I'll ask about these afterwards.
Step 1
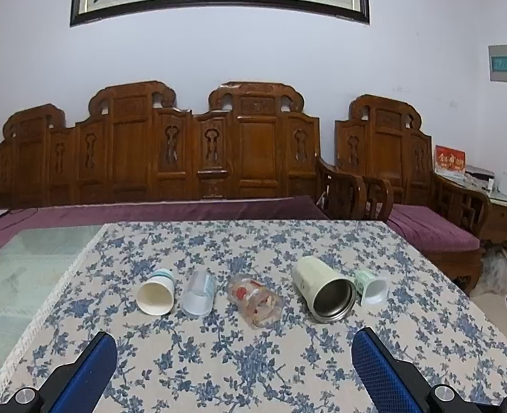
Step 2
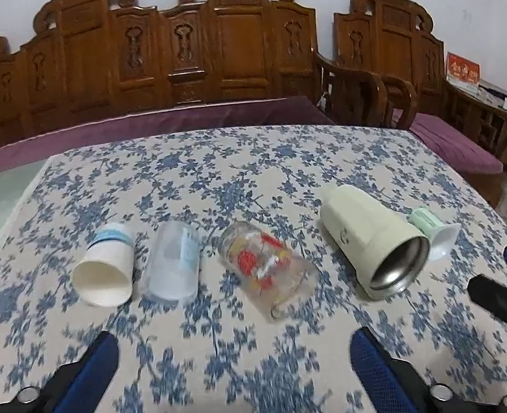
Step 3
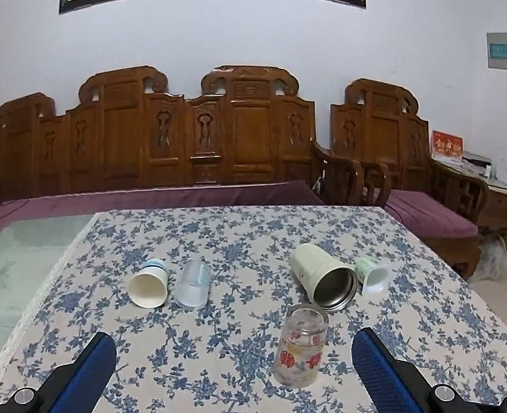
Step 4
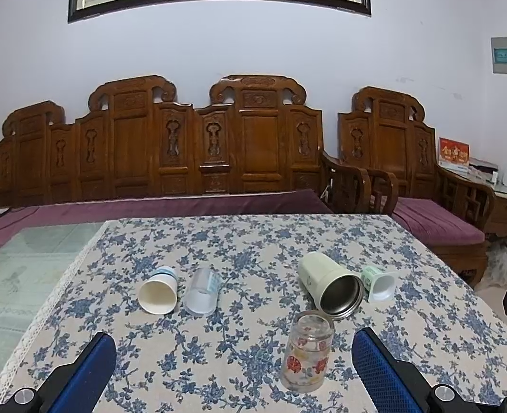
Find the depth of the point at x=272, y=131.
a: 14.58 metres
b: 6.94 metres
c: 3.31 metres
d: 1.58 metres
d

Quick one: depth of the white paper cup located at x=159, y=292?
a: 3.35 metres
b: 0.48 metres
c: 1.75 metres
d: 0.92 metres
b

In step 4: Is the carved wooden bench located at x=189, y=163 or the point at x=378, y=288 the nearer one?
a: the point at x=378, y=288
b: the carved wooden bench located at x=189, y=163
a

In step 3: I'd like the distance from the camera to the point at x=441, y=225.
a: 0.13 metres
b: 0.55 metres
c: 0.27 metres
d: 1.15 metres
d

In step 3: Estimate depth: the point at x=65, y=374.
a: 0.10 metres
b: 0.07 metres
b

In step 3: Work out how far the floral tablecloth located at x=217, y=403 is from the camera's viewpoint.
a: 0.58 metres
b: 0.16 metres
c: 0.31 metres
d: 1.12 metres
c

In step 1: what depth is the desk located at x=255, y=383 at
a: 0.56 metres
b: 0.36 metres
b

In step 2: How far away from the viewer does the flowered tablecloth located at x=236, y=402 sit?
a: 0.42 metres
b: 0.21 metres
b

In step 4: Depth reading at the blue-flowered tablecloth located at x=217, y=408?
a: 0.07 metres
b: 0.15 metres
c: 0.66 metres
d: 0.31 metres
d

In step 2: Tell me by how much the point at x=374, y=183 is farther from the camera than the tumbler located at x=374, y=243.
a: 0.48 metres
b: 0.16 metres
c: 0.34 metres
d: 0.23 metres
d

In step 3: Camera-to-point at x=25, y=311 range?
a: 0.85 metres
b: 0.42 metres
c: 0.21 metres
b

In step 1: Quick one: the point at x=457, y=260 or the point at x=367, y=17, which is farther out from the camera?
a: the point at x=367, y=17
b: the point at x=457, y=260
a

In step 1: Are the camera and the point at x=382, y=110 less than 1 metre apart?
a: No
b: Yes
a

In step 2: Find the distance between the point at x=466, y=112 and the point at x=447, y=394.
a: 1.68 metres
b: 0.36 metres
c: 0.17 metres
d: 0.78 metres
a

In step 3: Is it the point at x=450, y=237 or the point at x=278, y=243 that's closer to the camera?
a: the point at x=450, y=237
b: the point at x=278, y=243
b

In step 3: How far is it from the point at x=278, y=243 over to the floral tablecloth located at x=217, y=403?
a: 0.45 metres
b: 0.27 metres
a

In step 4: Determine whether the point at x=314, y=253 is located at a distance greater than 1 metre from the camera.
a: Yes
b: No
b

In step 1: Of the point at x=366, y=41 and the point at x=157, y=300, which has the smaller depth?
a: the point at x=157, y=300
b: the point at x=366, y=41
a

